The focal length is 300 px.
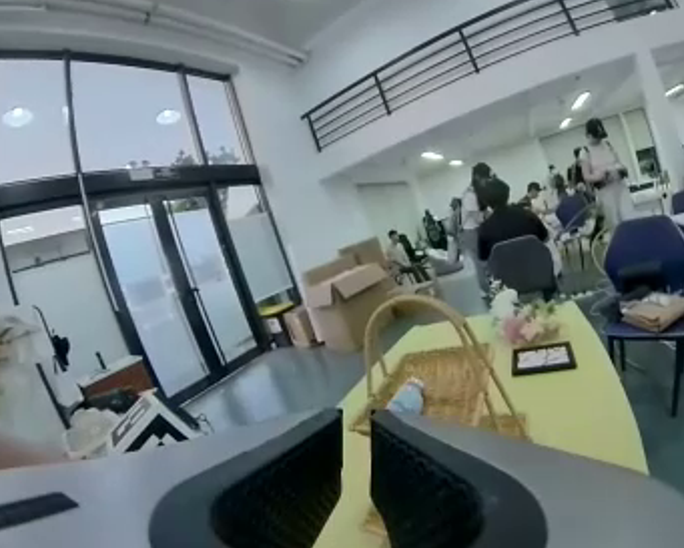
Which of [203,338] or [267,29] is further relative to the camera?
[267,29]

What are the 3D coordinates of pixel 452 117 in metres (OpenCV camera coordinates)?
(1.529, -2.193, 3.791)

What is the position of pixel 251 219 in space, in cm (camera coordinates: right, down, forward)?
(-133.8, -79.3, 437.9)

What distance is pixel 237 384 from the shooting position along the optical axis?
3.327 m

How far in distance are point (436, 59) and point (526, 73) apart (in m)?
1.345

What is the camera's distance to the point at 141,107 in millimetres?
3217

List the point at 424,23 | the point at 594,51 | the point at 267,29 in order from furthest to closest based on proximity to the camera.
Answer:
the point at 267,29 > the point at 424,23 > the point at 594,51

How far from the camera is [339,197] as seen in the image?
5543 millimetres

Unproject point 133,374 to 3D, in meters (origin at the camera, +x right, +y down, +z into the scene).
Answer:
(-1.918, 0.926, 2.456)

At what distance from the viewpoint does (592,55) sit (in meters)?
2.551

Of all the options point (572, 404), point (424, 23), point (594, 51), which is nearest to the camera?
point (572, 404)

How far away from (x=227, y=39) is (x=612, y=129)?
26.559 feet

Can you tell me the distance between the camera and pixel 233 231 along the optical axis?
411.7 cm

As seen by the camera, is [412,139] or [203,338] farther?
[412,139]

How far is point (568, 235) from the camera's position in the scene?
8.516ft

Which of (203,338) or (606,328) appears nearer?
(606,328)

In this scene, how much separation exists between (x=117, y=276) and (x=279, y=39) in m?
4.535

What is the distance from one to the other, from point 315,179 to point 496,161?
4.204 metres

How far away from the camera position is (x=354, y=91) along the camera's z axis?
4.555 m

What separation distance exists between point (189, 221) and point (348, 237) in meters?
2.818

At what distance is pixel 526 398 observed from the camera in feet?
1.838

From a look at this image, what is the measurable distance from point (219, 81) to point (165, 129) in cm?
144.3

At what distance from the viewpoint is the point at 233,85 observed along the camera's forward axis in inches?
167.40
